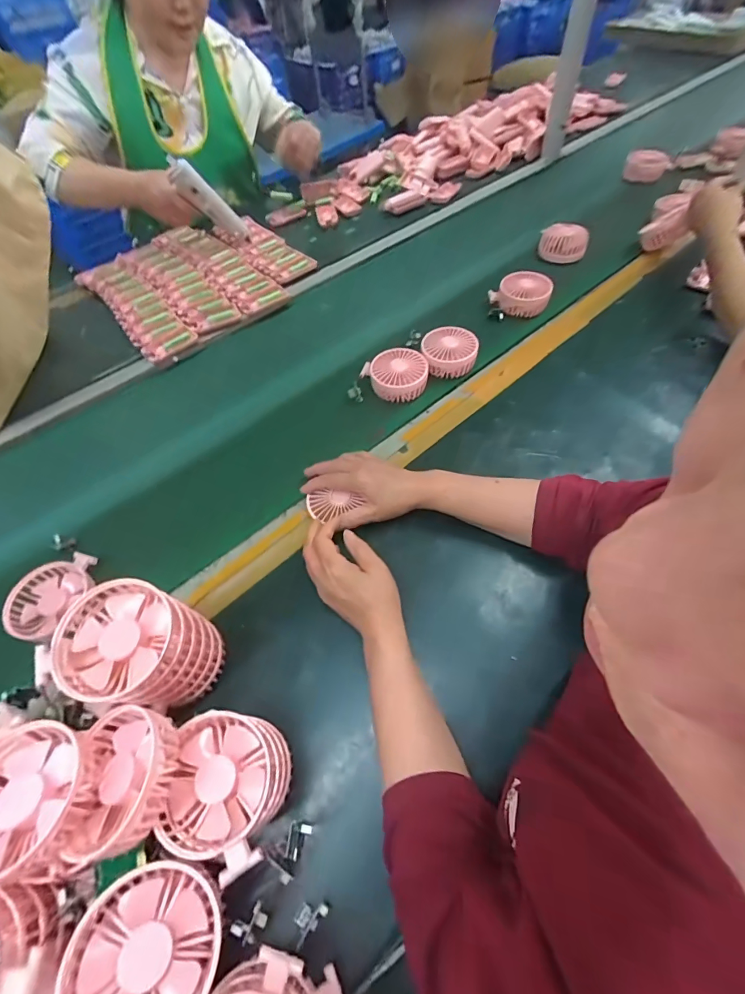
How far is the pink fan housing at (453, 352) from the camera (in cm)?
67.3
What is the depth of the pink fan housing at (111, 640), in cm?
34.0
